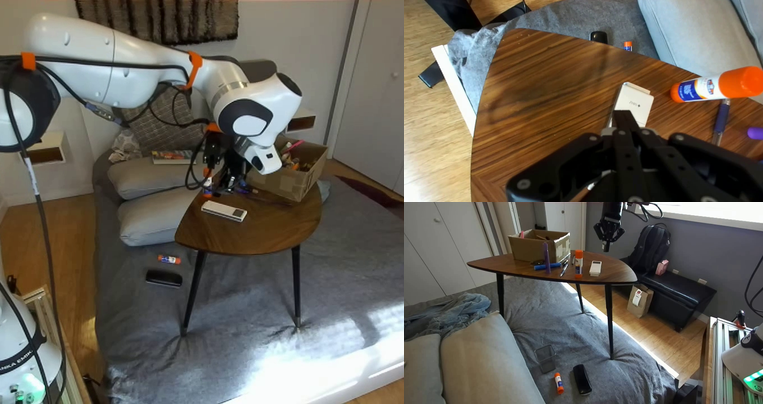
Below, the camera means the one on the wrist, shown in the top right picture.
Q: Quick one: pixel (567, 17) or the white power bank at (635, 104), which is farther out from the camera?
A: Pixel (567, 17)
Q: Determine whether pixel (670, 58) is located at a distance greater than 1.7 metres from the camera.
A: No
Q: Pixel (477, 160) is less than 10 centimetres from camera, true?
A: No
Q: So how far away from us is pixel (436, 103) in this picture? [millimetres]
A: 1059 millimetres
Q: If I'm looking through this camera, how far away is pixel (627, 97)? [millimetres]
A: 249 millimetres
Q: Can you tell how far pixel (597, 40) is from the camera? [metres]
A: 0.726 metres
